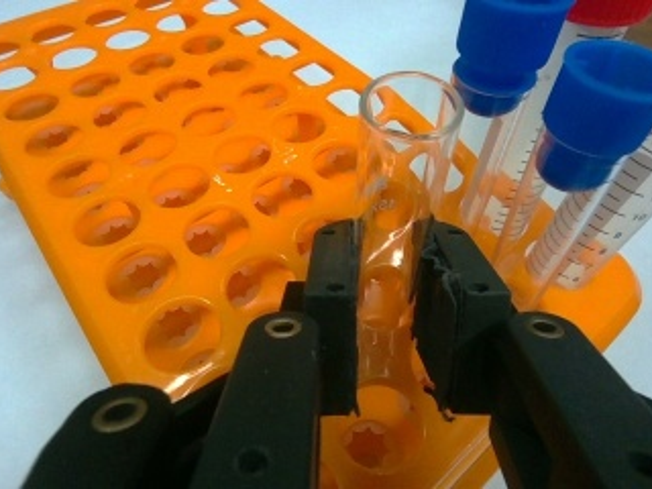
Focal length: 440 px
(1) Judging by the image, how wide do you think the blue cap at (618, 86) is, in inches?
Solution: around 0.6in
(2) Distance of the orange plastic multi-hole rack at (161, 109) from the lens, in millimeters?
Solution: around 156mm
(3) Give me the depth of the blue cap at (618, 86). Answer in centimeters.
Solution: around 6.1cm
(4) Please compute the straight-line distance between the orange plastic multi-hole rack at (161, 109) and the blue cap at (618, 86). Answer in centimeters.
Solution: around 14.2cm
